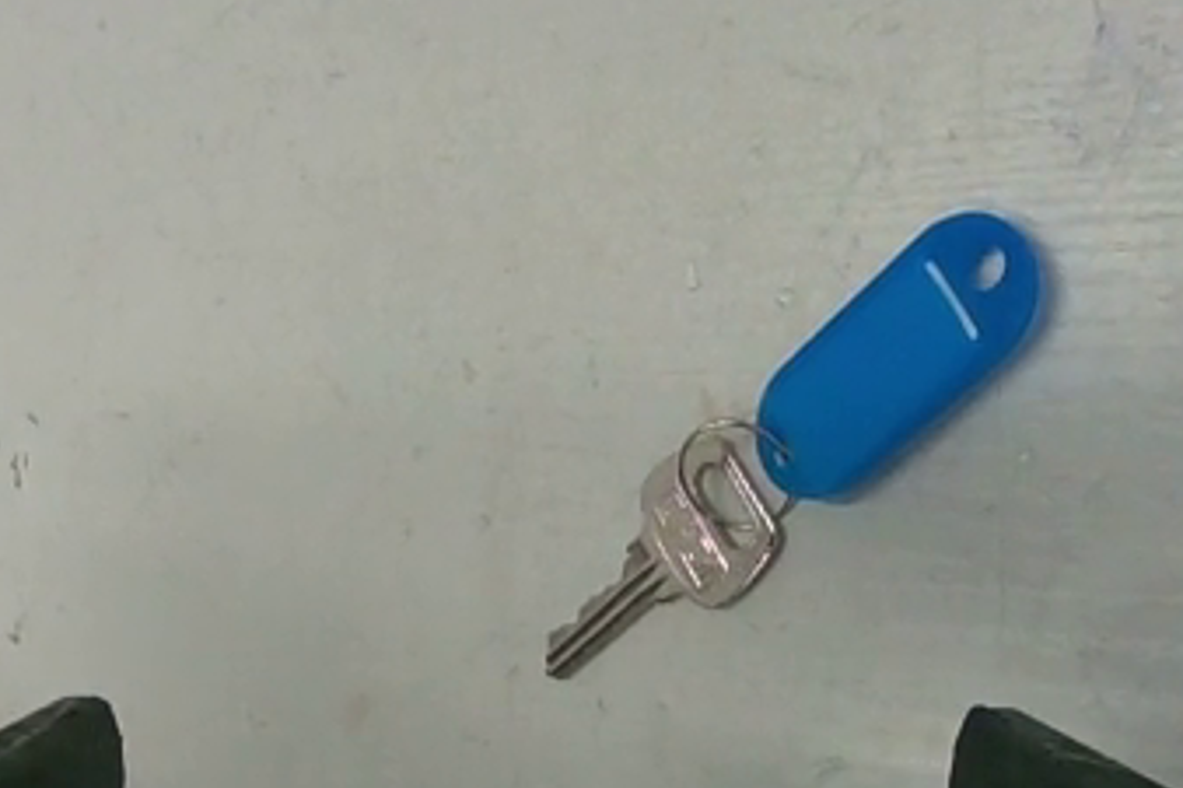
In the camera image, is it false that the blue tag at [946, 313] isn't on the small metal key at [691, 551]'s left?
No.
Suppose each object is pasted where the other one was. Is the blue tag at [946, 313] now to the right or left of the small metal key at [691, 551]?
Left.
